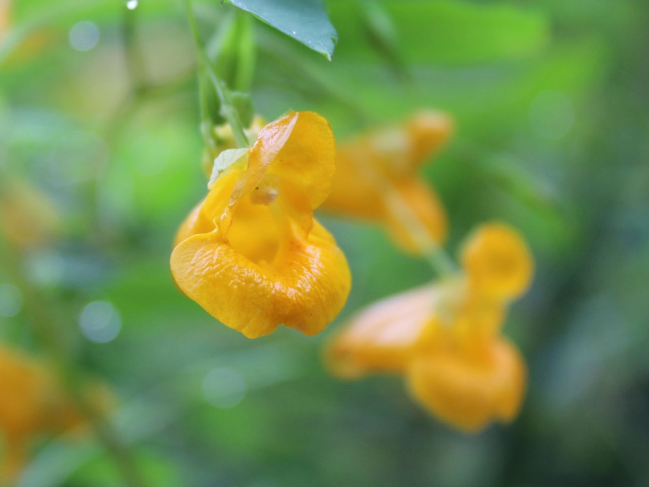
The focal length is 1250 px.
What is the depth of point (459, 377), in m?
0.178
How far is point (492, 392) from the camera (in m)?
0.177
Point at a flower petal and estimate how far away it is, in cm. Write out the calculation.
Location: (265, 284)
Opposite edges: (172, 273), (349, 286)
Size in pixels = √((349 − 172)² + (286 − 273)²) = 177 px
Actual size ≈ 1.8 cm
Distance from the camera = focal length × actual size / size in pixels = 1250 × 1.8 / 177 = 12.7 cm
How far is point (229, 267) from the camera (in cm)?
12.7
